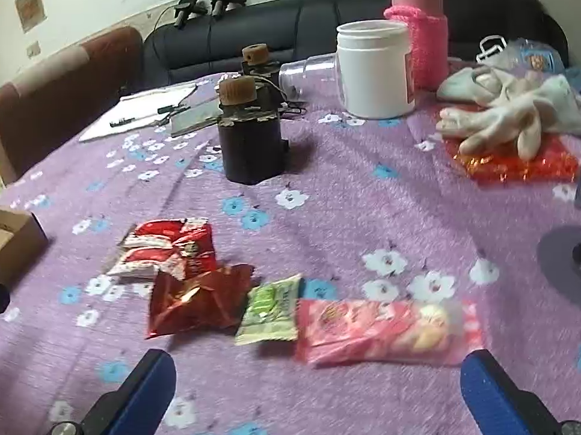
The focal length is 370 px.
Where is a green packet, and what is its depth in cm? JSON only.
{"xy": [270, 309], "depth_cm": 19.4}
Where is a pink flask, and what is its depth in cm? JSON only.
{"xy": [418, 24], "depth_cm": 38.8}
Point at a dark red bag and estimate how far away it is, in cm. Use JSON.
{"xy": [195, 300], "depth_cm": 20.0}
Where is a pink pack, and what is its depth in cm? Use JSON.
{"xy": [385, 330], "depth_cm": 17.5}
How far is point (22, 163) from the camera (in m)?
1.101
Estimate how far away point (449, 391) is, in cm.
16.3
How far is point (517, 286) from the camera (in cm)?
20.1
